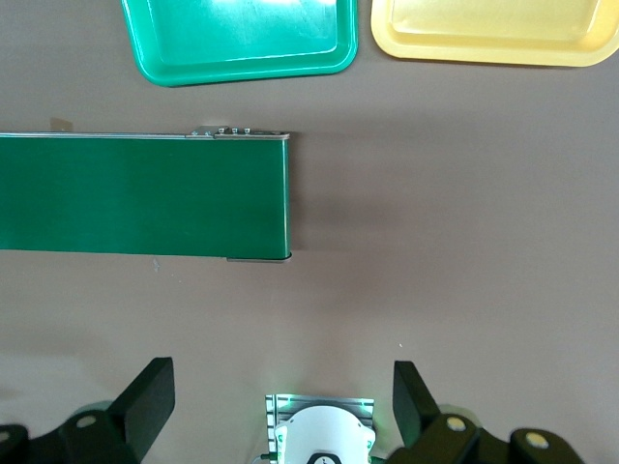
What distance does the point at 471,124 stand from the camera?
1.491ft

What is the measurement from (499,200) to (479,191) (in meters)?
0.03

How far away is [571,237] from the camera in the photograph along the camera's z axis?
1.675 ft

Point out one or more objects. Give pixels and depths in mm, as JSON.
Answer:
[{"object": "belt", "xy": [146, 193], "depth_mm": 445}]

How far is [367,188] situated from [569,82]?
0.855 ft

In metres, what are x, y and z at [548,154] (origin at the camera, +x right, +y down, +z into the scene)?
(0.297, -0.099, 0.464)

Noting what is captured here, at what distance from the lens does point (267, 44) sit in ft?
1.41

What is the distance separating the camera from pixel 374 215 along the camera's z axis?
0.52m

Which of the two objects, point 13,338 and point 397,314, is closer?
point 397,314

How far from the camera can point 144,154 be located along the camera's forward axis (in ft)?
1.39

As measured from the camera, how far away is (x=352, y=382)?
0.66 meters

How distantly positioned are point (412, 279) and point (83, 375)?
0.62m

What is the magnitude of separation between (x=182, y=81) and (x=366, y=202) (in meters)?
0.27

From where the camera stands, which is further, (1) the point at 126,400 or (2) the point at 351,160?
(2) the point at 351,160

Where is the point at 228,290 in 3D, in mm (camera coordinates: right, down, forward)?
(-130, 89, 586)

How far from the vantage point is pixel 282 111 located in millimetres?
463

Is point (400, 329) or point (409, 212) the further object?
point (400, 329)

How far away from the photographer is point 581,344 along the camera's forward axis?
0.59 m
